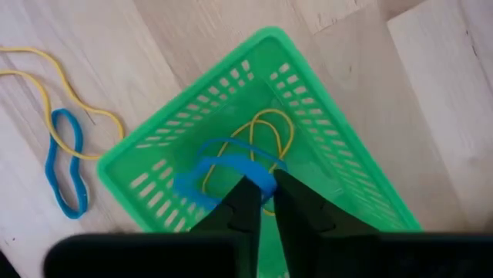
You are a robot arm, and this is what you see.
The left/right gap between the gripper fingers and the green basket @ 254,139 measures 4 millimetres to the left.
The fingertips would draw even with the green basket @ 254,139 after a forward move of 64 millimetres.
